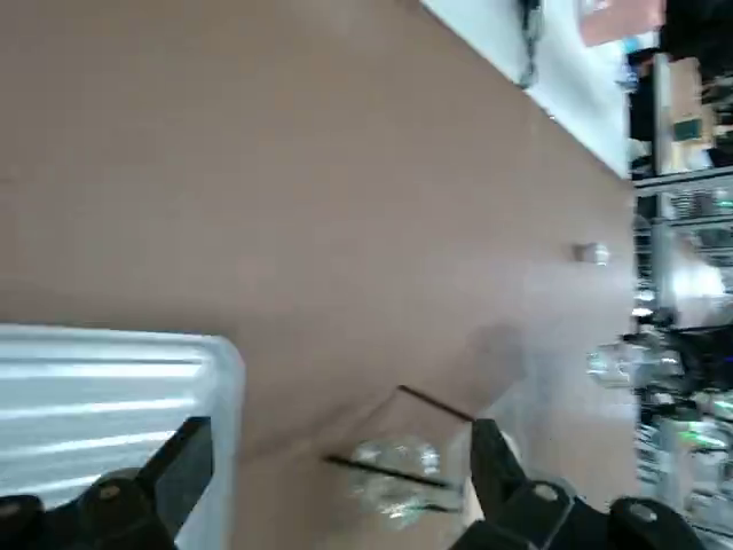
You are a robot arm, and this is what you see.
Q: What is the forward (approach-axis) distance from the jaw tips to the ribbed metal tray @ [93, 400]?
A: around 9.1 cm
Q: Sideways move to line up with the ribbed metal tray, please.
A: left 15.1 cm
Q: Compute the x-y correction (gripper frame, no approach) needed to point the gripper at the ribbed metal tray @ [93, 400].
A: left 15.1 cm, down 3.0 cm
